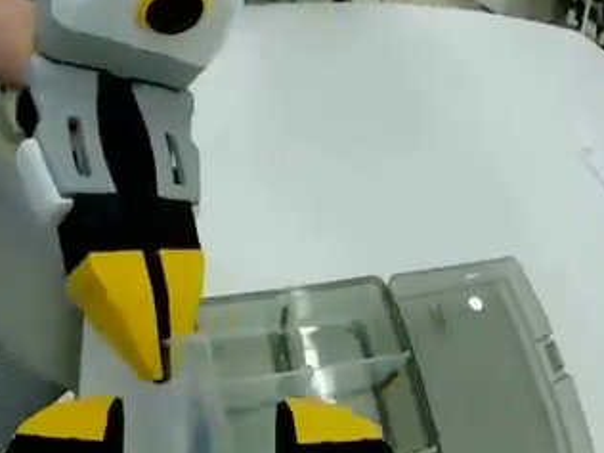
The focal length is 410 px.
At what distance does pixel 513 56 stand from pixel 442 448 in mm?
674

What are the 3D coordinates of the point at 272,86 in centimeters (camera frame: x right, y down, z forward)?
(-3.0, -16.6, 46.4)

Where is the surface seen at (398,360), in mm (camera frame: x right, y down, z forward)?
(53, 69, 202)

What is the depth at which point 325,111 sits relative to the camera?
0.432 meters

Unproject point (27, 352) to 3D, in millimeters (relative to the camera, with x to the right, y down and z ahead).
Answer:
(-189, 93, 229)

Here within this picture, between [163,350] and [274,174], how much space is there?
0.812 feet

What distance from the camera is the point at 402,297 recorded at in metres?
0.248

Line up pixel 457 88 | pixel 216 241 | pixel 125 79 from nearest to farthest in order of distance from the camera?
pixel 125 79 < pixel 216 241 < pixel 457 88

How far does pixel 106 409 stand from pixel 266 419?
149mm

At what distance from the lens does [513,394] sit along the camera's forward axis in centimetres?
21.2

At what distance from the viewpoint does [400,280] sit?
246 millimetres

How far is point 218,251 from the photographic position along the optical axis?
0.298 meters

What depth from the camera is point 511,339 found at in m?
0.238

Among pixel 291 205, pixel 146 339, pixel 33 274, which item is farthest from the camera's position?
pixel 291 205

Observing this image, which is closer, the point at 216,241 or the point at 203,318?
the point at 203,318

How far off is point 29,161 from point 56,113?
0.84 inches

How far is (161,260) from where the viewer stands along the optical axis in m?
0.137

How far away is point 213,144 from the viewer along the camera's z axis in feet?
1.256

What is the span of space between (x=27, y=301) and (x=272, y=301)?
17.5 cm

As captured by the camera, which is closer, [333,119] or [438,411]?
[438,411]

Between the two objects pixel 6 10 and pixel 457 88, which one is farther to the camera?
pixel 457 88

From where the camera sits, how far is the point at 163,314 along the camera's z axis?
13.2cm

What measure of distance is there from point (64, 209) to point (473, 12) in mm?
941
